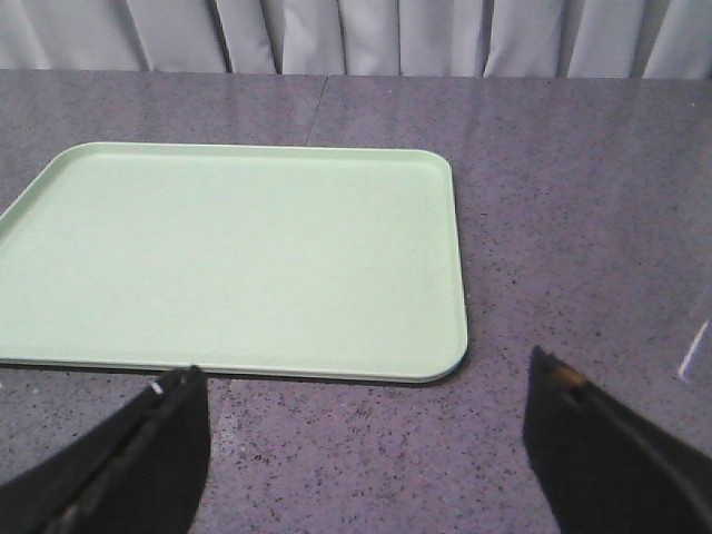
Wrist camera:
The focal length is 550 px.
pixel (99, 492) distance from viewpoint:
0.073m
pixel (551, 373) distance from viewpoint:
0.103m
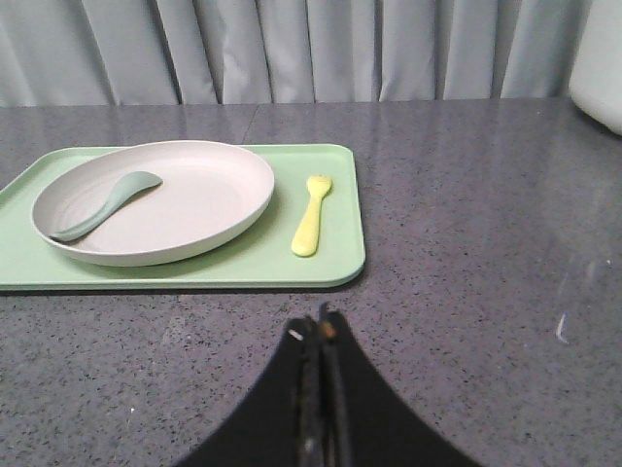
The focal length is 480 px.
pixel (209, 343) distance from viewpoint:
0.334m
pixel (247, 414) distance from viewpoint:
0.074m
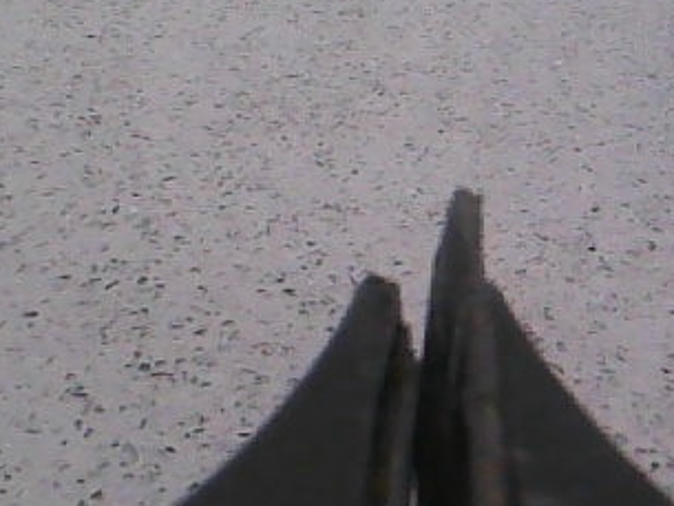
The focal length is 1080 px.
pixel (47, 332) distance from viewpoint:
0.233m
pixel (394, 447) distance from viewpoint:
0.095m
